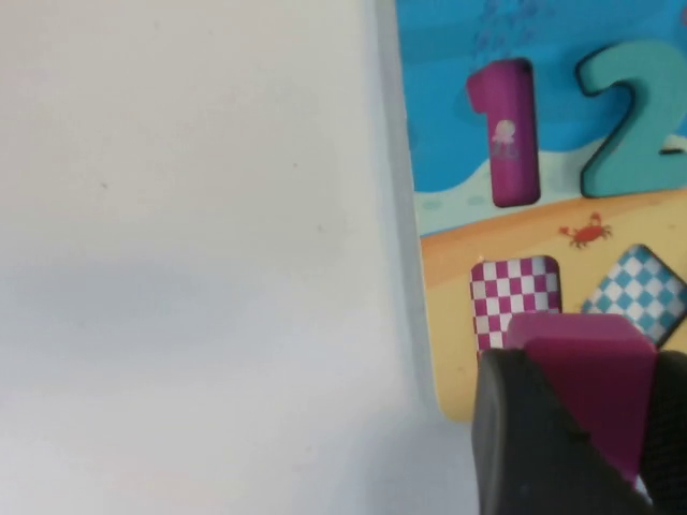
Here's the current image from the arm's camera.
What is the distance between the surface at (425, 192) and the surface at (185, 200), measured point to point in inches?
2.7 in
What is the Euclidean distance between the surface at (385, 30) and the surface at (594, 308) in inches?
3.7 in
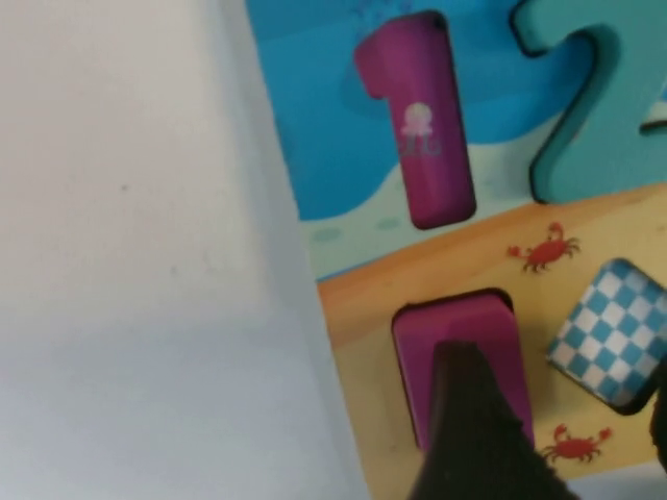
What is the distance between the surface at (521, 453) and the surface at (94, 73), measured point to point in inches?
3.9 in
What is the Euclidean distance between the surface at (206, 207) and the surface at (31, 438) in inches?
2.5 in
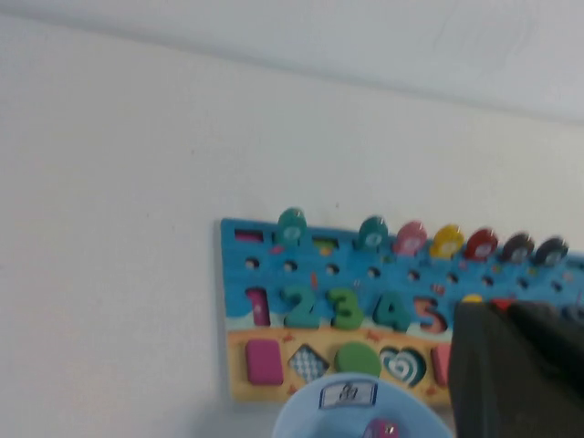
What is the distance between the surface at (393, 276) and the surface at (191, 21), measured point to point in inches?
15.8 in
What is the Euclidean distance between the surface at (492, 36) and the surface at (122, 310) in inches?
22.7 in
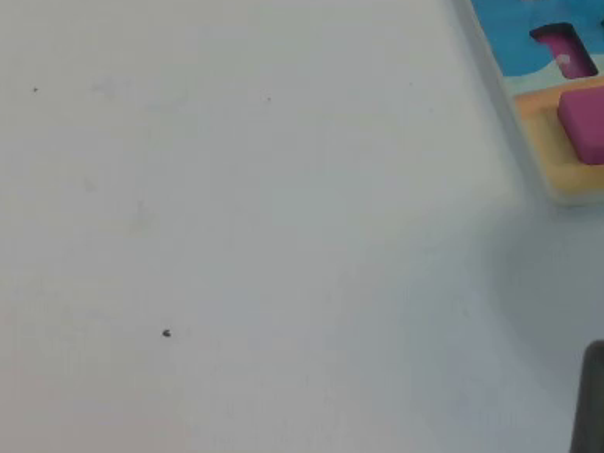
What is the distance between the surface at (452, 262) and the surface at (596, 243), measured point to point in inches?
1.7 in
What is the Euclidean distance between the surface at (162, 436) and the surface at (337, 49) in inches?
7.5 in
